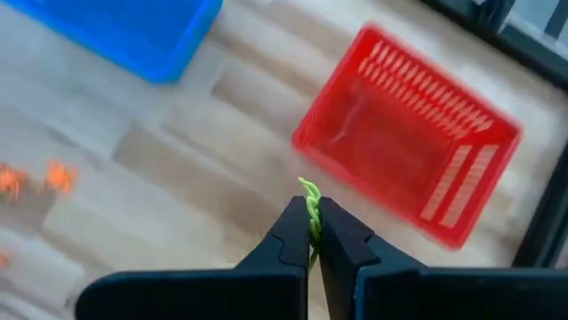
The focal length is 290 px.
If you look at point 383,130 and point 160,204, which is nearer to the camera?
point 160,204

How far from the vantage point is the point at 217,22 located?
264mm

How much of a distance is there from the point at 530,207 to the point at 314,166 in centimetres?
22.2

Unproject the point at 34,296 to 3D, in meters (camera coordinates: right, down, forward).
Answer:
(-0.210, 0.110, 0.235)

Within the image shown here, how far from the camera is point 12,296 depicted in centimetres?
23.3

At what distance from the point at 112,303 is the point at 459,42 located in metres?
0.344

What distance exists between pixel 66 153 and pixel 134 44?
0.111 meters

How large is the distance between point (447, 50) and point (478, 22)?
34 mm

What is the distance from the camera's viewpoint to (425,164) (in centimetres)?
27.5

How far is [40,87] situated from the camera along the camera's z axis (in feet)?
0.802

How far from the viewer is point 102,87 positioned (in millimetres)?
250

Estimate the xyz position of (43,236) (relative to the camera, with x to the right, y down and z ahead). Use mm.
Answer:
(-205, 63, 238)

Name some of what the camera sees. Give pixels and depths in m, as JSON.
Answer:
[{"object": "light green plastic trinket", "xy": [310, 211], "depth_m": 0.092}]

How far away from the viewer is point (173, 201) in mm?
251

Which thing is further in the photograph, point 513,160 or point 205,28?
point 513,160

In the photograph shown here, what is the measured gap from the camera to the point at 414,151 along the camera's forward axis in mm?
274

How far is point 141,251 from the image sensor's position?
0.806 ft
